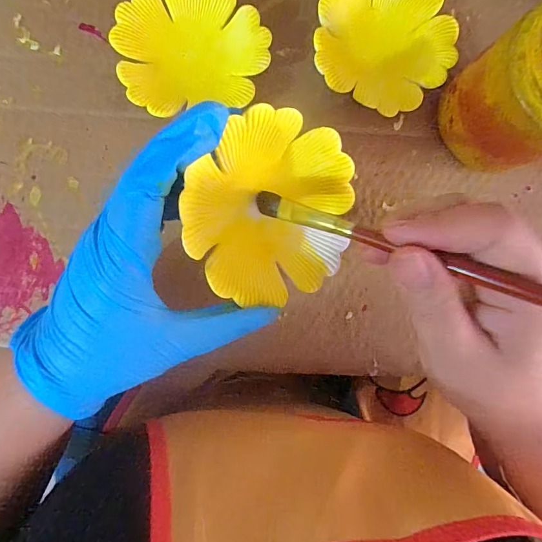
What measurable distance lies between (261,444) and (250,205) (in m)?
0.126

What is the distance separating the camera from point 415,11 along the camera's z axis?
0.879 feet

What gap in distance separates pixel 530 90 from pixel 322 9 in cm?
14.6

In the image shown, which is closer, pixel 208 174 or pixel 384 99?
pixel 208 174

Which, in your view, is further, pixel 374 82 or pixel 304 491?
pixel 374 82

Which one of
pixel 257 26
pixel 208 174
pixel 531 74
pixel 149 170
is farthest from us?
pixel 257 26

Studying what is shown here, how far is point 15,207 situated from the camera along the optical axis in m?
0.262

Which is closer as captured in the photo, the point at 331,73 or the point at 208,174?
the point at 208,174

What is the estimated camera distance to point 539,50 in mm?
190

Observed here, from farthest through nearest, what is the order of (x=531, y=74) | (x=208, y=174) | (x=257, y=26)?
(x=257, y=26)
(x=531, y=74)
(x=208, y=174)

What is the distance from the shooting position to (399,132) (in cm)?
28.5

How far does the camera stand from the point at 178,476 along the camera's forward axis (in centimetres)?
18.0

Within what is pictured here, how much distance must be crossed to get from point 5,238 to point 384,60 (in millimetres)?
297

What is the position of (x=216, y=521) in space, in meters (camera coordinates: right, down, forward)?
(-0.023, 0.102, 0.164)

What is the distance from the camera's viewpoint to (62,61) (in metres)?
0.265

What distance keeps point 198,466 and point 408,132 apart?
26.0 cm

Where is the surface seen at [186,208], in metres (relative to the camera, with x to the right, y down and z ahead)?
(-0.037, -0.028, 0.167)

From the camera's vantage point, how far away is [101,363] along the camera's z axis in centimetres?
17.4

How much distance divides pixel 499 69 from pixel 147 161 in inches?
8.11

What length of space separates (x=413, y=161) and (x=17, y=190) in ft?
0.949

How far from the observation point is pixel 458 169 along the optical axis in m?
0.291

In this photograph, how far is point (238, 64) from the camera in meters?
0.262

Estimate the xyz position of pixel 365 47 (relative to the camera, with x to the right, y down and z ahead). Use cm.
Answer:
(6.9, -16.2, 26.8)
